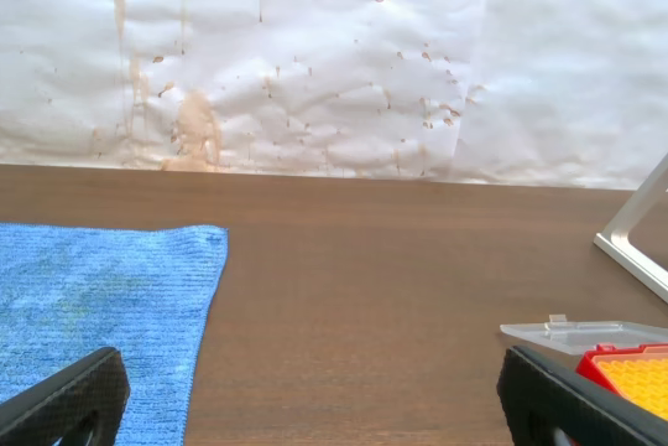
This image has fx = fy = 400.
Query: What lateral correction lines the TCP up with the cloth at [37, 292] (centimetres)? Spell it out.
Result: Left: twenty-five centimetres.
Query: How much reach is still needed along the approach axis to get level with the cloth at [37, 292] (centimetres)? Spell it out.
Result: Twenty-one centimetres.
